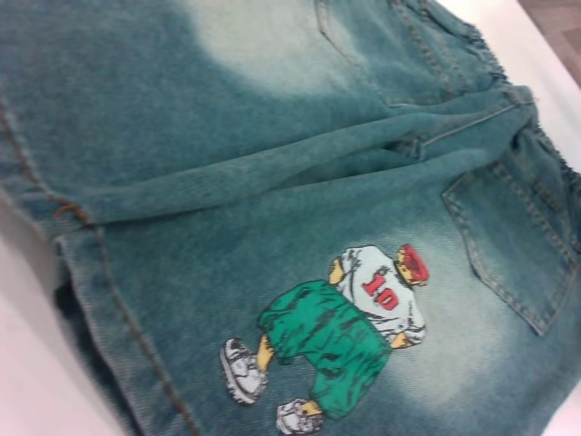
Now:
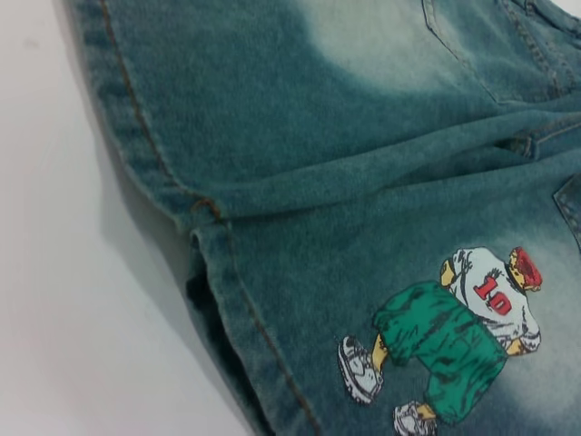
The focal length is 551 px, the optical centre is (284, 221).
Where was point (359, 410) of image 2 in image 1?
[242, 411]
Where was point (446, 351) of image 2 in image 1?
[331, 348]
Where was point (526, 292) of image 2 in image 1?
[413, 287]
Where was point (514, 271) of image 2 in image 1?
[401, 267]
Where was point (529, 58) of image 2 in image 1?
[422, 62]
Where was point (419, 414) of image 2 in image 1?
[304, 411]
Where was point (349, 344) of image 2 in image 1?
[233, 346]
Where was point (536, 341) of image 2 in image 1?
[421, 334]
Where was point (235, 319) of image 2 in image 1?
[106, 327]
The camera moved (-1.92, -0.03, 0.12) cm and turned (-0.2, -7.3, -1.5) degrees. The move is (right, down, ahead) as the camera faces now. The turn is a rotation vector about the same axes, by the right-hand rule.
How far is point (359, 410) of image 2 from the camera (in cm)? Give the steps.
Match in image 1: (242, 411)
Lens distortion: small
Without the rotation = (242, 411) rotated by (0.2, 7.3, 1.5) degrees = (307, 408)
Parallax in x = 307 - 359 = -52 px
Pixels from centre = 307 - 284 = 23 px
Depth = (focal length × move right - pixels from centre × move ahead) / parallax = (551 × (-1.92) - 23 × 0.12) / (-52) = (-1057.92 - 2.76) / (-52) = -1060.68 / (-52) = 20.4 cm
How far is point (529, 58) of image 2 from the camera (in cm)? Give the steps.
Match in image 1: (422, 62)
Lens distortion: small
Without the rotation = (422, 62) rotated by (0.2, 7.3, 1.5) degrees = (504, 58)
Parallax in x = 504 - 529 = -25 px
Pixels from centre = 504 - 284 = 220 px
Depth = (focal length × move right - pixels from centre × move ahead) / parallax = (551 × (-1.92) - 220 × 0.12) / (-25) = (-1057.92 - 26.4) / (-25) = -1084.32 / (-25) = 43.4 cm
